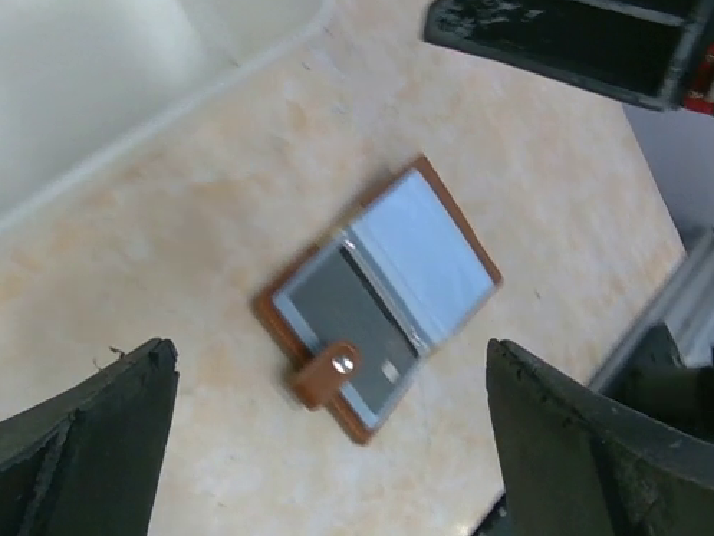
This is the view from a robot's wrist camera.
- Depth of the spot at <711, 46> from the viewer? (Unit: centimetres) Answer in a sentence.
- The camera sees the spot at <711, 46> at a depth of 18 centimetres.
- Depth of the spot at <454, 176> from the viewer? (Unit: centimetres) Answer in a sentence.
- The camera sees the spot at <454, 176> at a depth of 46 centimetres.
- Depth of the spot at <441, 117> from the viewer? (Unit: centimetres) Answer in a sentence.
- The camera sees the spot at <441, 117> at a depth of 46 centimetres.
